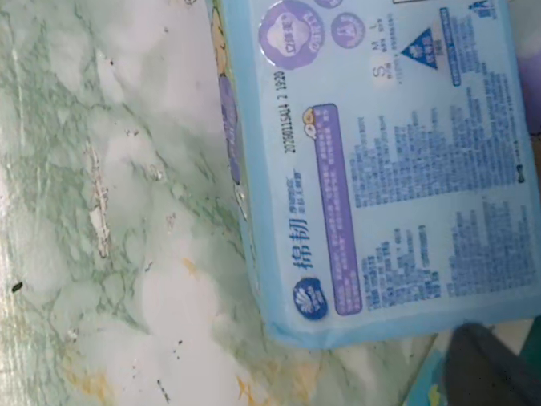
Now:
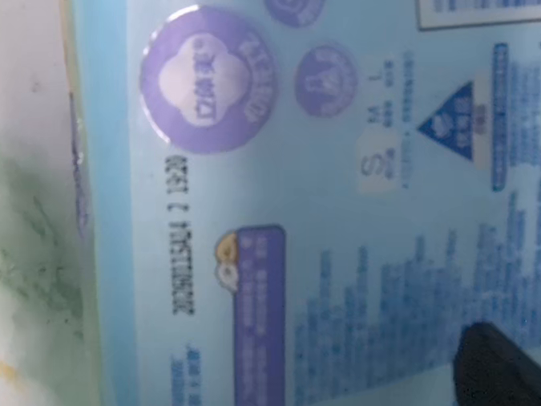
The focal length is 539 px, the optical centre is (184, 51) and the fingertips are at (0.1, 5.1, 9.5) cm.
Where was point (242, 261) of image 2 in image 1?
[316, 123]
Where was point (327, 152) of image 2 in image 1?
[353, 65]
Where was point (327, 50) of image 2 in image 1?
[346, 15]
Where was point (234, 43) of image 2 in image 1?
[300, 15]
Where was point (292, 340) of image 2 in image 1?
[349, 168]
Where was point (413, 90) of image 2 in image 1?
[395, 33]
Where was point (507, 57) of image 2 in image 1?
[449, 14]
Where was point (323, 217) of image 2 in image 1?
[356, 99]
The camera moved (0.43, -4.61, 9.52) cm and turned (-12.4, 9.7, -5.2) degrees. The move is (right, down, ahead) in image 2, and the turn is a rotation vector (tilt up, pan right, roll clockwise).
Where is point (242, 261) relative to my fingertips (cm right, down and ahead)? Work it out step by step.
Match in image 1: (316, 123)
Lens distortion: small
Corrected for the turn = (316, 123) rotated by (12.4, -9.7, 5.2) degrees = (220, 13)
Shift in y = 13 - 261 = -248 px
Pixels from centre = 13 - 51 = -38 px
Depth = (focal length * move down - pixels from centre * move ahead) / shift = (539 * (-4.61) - (-38) * 9.52) / (-248) = (-2484.79 - (-361.76)) / (-248) = -2123.03 / (-248) = 8.6 cm
Right of the camera: about 0.9 cm
Down from the camera: about 3.1 cm
From the fingertips = (right, down, depth) - fingertips = (0.9, 3.1, 8.6) - (0.1, 5.1, 9.5) = (0.8, -2.0, -0.9) cm
If I closed now, would that point be between the fingertips? no
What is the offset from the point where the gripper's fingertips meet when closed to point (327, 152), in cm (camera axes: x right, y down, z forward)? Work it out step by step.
Match in image 1: (353, 65)
Lens distortion: small
Corrected for the turn = (353, 65) rotated by (12.4, -9.7, 5.2) degrees = (262, -40)
Shift in y = -40 - 152 = -192 px
Pixels from centre = -40 - 51 = -91 px
Depth = (focal length * move down - pixels from centre * move ahead) / shift = (539 * (-4.61) - (-91) * 9.52) / (-192) = (-2484.79 - (-866.32)) / (-192) = -1618.47 / (-192) = 8.4 cm
Right of the camera = (x - centre x) * depth / focal length = (327 - 184) * 8.4 / 539 = 2.2 cm
Down from the camera = (y - centre y) * depth / focal length = (152 - 51) * 8.4 / 539 = 1.6 cm
From the fingertips = (right, down, depth) - fingertips = (2.2, 1.6, 8.4) - (0.1, 5.1, 9.5) = (2.1, -3.5, -1.1) cm
If I closed now, would that point be between the fingertips? no
